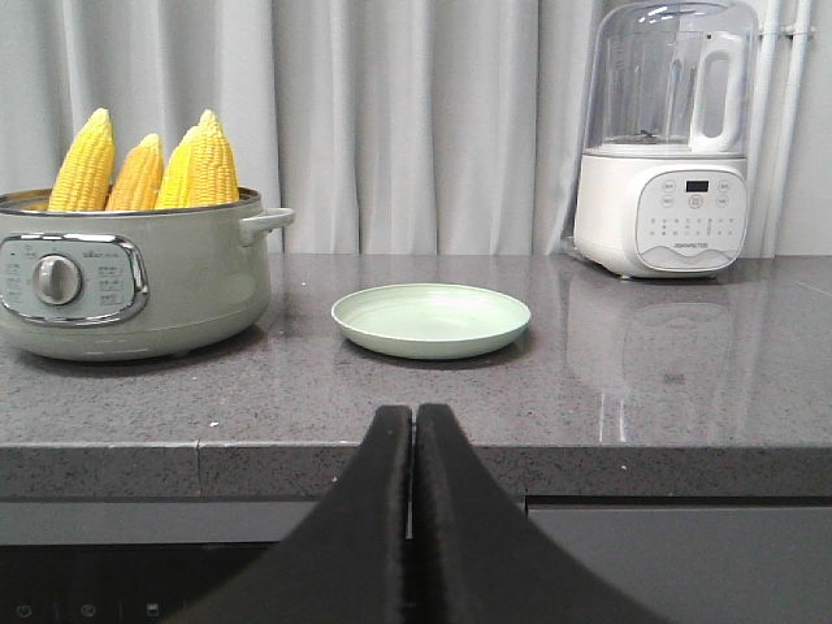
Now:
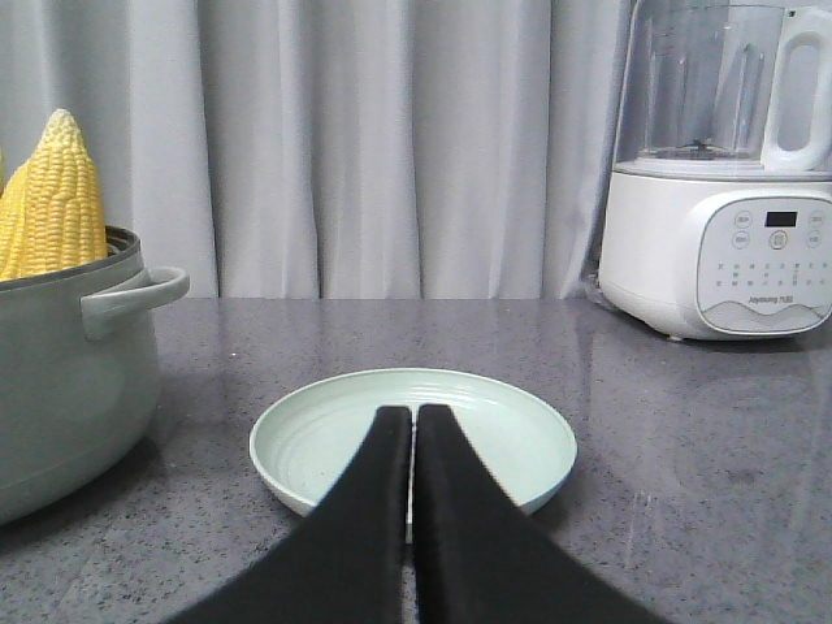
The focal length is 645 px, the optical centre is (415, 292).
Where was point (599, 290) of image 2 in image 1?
[575, 248]
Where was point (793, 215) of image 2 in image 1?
[706, 183]
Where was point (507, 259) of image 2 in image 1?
[504, 223]
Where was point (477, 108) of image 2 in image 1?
[481, 106]
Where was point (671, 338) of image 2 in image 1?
[622, 277]
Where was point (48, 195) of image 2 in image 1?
[207, 163]
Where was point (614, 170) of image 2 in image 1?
[583, 154]
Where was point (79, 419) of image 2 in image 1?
[237, 290]
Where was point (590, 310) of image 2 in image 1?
[568, 262]
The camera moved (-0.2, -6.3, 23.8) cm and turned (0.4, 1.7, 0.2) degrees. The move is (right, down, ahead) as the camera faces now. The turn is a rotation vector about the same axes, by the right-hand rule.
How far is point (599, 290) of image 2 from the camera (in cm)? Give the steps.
Match in image 1: (575, 248)
Lens distortion: small
Without the rotation = (575, 248) rotated by (-0.4, -1.7, -0.2) degrees = (555, 252)
Shift in x = 555 - 599 = -44 px
Pixels from centre = 555 - 415 = 140 px
Depth = (focal length * move right - pixels from centre * move ahead) / shift = (645 * (-0.2) - 140 * 23.8) / (-44) = (-129 - 3332) / (-44) = -3461 / (-44) = 78.7 cm
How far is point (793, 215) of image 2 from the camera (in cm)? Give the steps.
Match in image 1: (706, 183)
Lens distortion: small
Without the rotation = (706, 183) rotated by (-0.4, -1.7, -0.2) degrees = (683, 188)
Shift in x = 683 - 793 = -110 px
Pixels from centre = 683 - 415 = 268 px
Depth = (focal length * move right - pixels from centre * move ahead) / shift = (645 * (-0.2) - 268 * 23.8) / (-110) = (-129 - 6378.4) / (-110) = -6507.4 / (-110) = 59.2 cm
